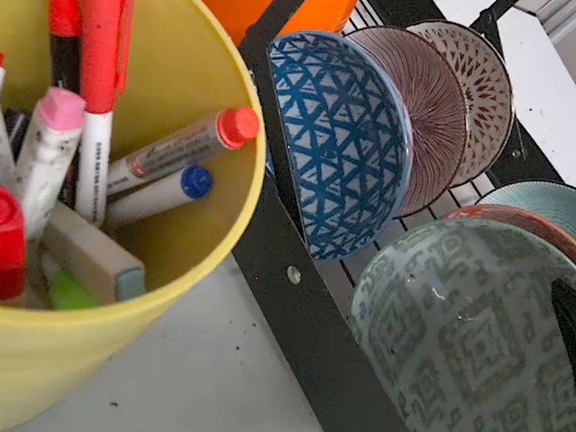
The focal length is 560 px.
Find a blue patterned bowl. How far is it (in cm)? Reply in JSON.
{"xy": [345, 123], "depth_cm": 28.8}
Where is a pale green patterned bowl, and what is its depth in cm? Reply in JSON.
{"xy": [455, 318], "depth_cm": 31.2}
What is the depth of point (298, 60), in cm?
30.6
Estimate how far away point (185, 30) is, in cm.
17.3
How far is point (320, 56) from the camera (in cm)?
29.3
